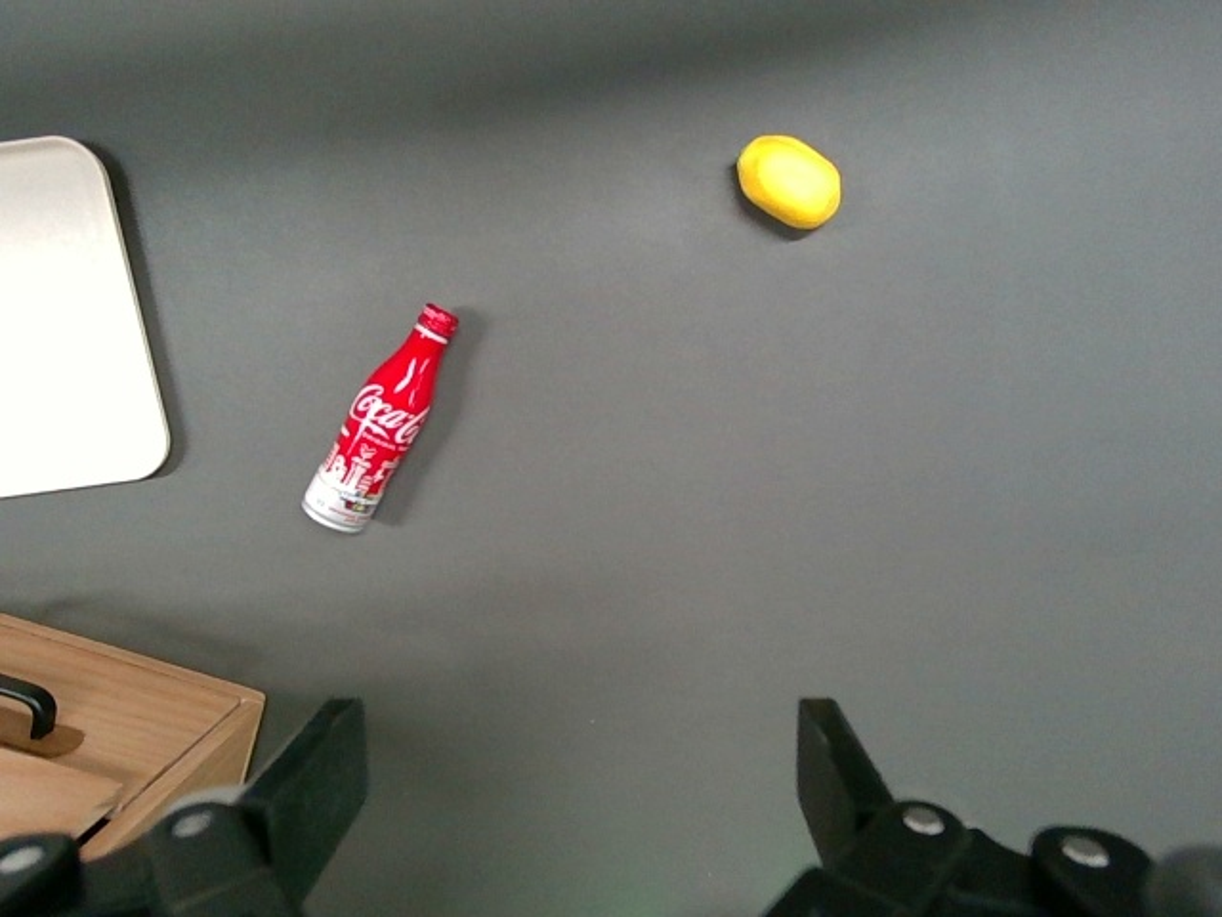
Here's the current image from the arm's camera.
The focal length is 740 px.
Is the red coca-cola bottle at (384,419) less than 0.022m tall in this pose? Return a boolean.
False
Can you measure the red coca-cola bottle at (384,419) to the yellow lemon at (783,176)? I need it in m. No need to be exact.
0.35
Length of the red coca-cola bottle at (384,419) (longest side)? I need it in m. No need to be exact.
0.19
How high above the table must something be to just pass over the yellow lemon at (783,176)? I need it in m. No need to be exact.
0.04
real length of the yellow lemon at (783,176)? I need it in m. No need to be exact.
0.08
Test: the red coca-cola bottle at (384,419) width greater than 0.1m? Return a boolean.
False
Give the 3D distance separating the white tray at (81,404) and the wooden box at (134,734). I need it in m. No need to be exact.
0.27
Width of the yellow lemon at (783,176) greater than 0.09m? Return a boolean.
False
